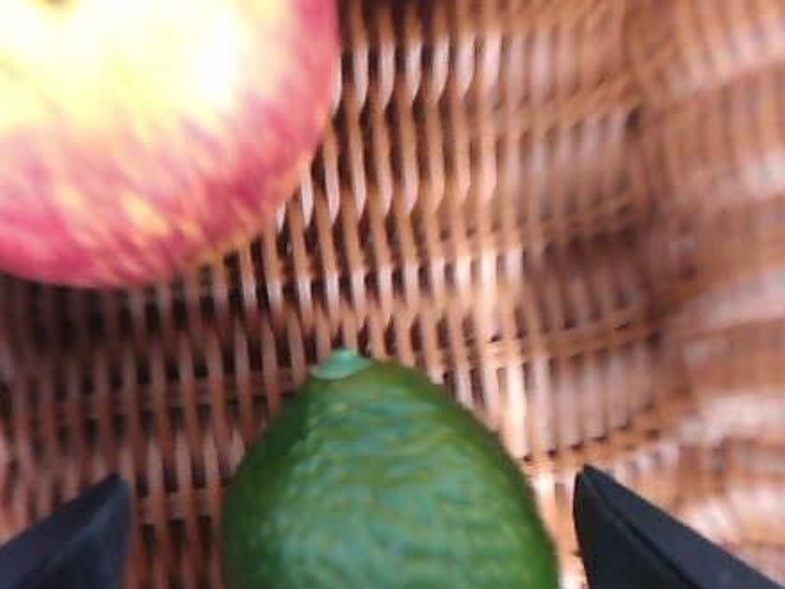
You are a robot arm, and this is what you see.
1. Toward which side of the frame must the red-yellow apple be moved to get to the avocado? Say left or right.
right
2. When the red-yellow apple is moved to the basket at [520, 282], is the motion up or down in the image?
down
3. Reply with right or left: which side of the basket at [520, 282] is the avocado on in the image?
left
4. Tell me whether the avocado needs to go down or up in the image to reach the basket at [520, 282].
up
